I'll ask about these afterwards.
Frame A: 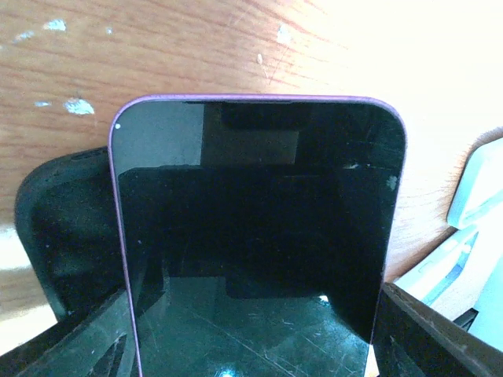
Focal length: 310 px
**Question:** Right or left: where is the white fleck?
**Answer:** left

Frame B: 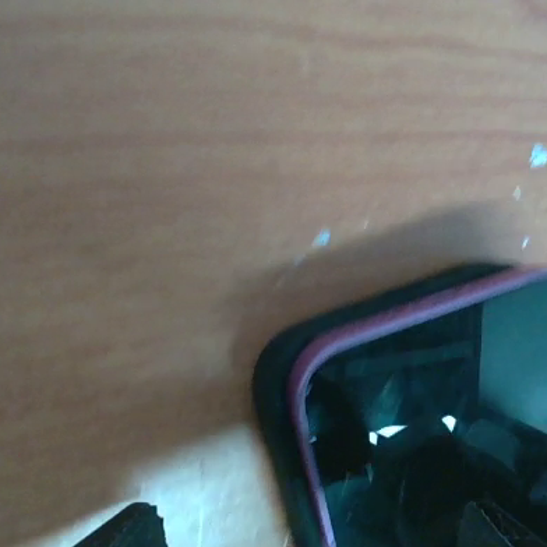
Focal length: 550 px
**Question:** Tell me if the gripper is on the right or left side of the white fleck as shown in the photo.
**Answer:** left

